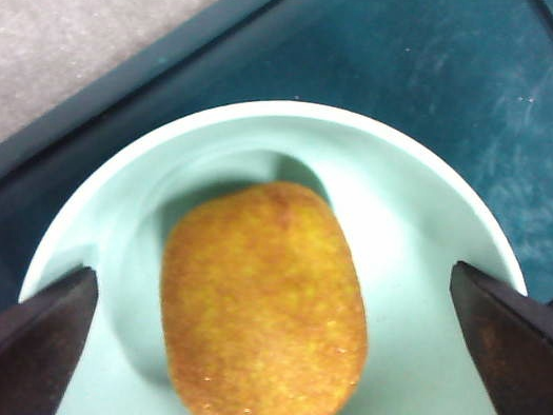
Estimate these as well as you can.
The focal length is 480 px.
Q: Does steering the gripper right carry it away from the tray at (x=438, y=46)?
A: No
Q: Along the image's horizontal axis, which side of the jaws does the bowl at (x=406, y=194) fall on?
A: right
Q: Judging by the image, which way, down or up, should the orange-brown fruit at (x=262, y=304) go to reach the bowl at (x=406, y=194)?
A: up
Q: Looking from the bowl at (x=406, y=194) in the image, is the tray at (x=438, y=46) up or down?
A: up
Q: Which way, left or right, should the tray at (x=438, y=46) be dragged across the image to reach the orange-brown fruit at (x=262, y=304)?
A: left
